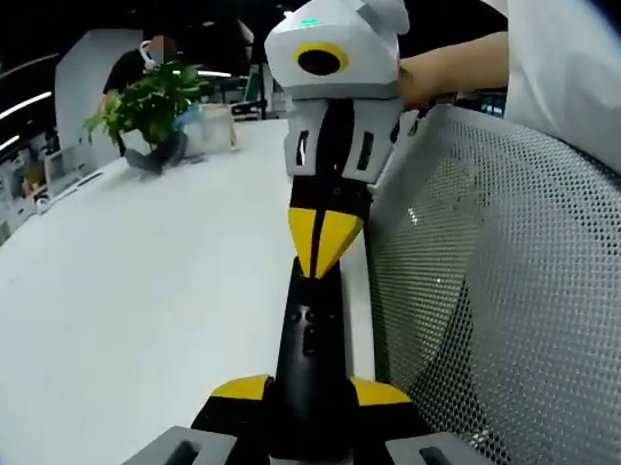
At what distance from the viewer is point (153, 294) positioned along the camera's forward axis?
0.17m

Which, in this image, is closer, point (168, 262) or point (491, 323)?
point (491, 323)

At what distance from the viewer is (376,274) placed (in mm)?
220

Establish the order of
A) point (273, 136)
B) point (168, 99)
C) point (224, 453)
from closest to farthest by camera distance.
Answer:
point (224, 453) → point (168, 99) → point (273, 136)

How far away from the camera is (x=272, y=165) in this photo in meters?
0.48

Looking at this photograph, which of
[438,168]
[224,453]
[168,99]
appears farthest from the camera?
[168,99]

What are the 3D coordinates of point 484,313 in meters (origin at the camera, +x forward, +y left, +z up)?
(0.114, -0.107, -0.047)

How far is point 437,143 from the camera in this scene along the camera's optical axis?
20.1 cm

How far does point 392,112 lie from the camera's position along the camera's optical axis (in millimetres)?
134

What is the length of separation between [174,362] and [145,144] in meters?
0.63

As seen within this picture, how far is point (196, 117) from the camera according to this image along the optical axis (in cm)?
53.2

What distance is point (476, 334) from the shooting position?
0.11m

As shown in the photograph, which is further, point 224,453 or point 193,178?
point 193,178

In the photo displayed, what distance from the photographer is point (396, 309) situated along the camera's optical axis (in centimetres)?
18.0

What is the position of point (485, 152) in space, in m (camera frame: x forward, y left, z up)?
(0.145, -0.134, 0.066)

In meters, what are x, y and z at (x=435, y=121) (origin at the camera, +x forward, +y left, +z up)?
(0.209, -0.127, 0.119)

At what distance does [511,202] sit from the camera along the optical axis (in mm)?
117

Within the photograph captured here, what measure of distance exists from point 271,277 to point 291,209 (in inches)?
2.64

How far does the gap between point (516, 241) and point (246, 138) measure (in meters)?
0.85

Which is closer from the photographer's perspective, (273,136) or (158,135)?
(158,135)

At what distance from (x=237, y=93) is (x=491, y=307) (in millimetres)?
6435

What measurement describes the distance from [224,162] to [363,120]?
17.73 inches

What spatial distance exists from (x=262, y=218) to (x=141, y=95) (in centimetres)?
53.4
